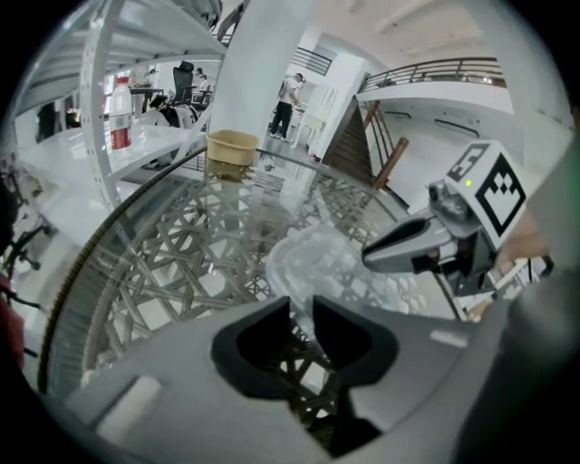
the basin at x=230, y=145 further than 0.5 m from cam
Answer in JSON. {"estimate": false}
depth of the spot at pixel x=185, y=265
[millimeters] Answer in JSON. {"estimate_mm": 107}
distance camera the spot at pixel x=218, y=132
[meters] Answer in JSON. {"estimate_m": 0.290}
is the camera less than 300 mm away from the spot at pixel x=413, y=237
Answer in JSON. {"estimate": true}
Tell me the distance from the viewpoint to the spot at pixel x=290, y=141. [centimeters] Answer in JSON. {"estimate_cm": 300.1}
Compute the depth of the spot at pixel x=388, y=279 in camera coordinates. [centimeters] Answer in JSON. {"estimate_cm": 20.5}
